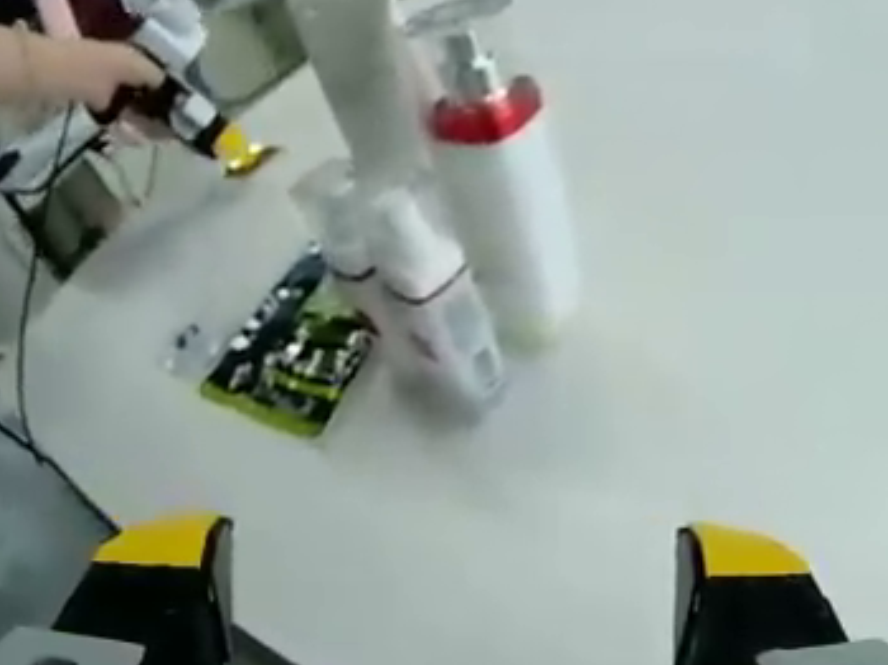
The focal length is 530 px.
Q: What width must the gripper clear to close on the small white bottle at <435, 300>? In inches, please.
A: 1.3 inches.
